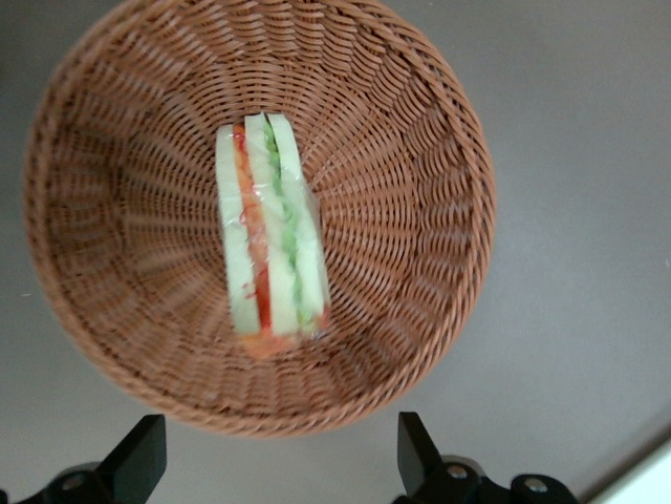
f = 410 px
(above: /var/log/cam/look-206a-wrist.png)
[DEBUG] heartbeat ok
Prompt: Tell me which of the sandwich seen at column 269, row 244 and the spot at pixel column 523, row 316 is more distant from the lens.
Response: That's the spot at pixel column 523, row 316.

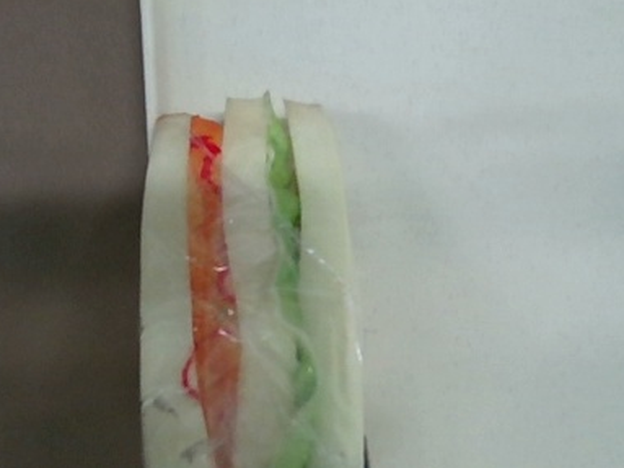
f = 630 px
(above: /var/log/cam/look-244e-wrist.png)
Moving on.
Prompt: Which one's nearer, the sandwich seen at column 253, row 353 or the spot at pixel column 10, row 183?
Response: The sandwich seen at column 253, row 353 is closest.

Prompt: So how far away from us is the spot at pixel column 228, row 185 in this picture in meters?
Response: Close to 0.131 metres.

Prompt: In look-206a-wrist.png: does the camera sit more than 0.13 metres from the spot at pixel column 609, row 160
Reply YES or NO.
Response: YES.

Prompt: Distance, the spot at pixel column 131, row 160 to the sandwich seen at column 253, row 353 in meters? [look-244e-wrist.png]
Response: Approximately 0.113 metres.

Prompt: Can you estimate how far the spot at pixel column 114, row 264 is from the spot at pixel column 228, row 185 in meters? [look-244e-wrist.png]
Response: Roughly 0.096 metres in a straight line.

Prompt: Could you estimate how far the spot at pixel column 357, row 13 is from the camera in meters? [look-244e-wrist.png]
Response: The camera is 0.205 metres from the spot at pixel column 357, row 13.

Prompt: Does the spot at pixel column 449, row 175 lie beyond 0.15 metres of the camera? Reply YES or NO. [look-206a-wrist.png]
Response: YES.

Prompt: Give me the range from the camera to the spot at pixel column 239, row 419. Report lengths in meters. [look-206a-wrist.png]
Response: About 0.269 metres.

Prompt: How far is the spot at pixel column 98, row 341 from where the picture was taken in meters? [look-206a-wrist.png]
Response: Looks like 0.256 metres.

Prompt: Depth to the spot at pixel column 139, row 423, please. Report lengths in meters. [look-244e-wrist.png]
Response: The spot at pixel column 139, row 423 sits about 0.218 metres away.

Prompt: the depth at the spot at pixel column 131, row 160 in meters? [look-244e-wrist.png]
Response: Looks like 0.208 metres.

